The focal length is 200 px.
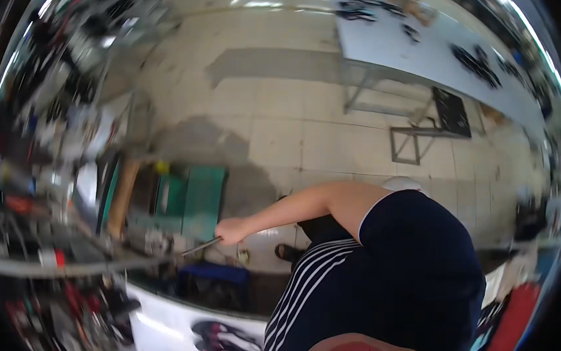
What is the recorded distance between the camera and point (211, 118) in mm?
1470

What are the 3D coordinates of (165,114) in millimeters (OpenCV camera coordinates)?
(-963, -499, 1424)

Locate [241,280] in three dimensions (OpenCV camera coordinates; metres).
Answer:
(-0.235, 0.668, 1.137)

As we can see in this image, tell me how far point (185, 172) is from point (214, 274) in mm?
711

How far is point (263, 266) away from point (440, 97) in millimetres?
1525

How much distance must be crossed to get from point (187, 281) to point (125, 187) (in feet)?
2.551

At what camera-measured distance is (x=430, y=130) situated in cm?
119.5

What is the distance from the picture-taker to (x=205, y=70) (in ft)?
5.450

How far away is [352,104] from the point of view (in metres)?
1.396

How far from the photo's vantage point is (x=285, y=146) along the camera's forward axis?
1.437 meters

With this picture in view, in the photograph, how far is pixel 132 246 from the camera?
4.127ft

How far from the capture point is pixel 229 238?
1.523ft

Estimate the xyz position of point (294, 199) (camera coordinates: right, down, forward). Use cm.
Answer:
(2.9, 4.9, 40.9)

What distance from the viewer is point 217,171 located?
4.210ft

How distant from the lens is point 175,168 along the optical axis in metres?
1.283
